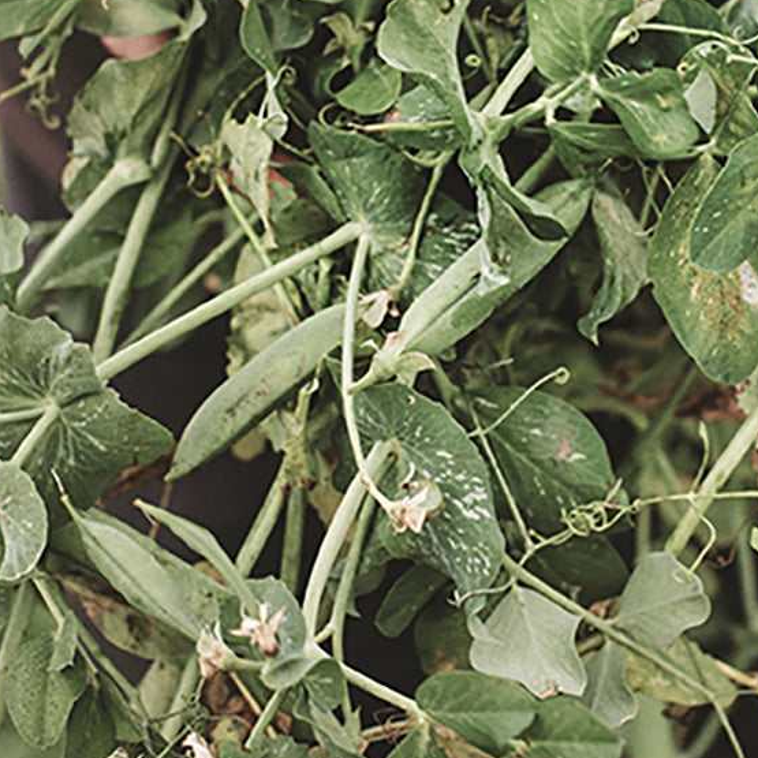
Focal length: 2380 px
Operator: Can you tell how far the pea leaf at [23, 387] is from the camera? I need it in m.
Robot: 0.648 metres, roughly.
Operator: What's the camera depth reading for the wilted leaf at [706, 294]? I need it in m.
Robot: 0.639 metres.
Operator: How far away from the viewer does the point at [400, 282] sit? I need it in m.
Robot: Its depth is about 0.649 metres.
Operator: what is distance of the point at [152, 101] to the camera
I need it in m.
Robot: Depth: 0.723 metres.
